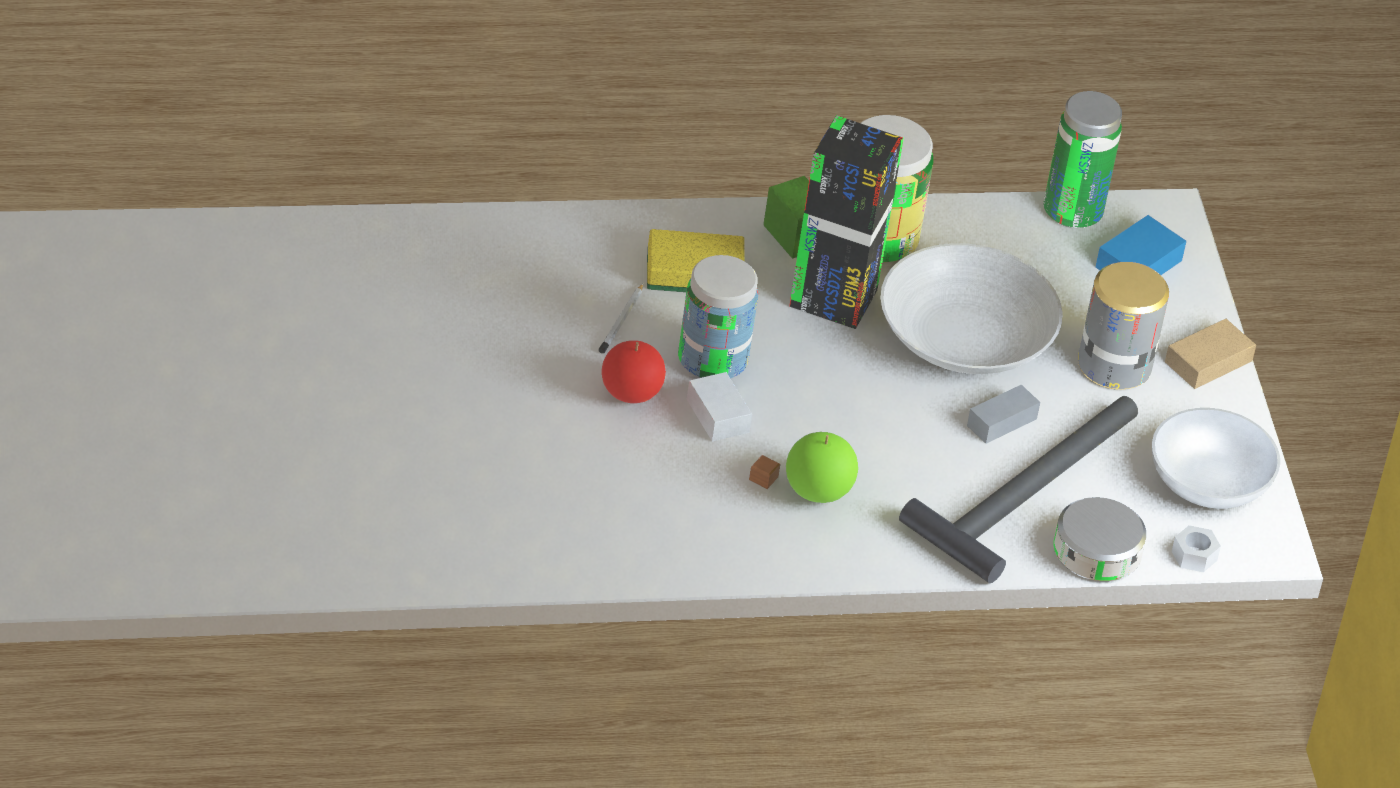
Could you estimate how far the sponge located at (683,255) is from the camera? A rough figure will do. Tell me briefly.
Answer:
About 5.0m.
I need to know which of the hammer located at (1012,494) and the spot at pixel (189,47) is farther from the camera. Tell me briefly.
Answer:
I'd go with the spot at pixel (189,47).
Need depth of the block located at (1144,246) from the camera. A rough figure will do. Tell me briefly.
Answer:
Close to 5.1m.
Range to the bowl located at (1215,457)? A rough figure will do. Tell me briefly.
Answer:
Looks like 4.9m.
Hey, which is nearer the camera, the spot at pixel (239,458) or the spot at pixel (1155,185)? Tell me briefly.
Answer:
The spot at pixel (239,458) is closest.
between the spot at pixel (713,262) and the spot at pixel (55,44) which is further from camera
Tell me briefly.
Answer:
The spot at pixel (55,44) is further away.
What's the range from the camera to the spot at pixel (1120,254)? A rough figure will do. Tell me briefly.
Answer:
I'd estimate 5.0m.
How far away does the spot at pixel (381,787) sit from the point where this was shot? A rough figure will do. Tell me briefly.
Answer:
5.7m.
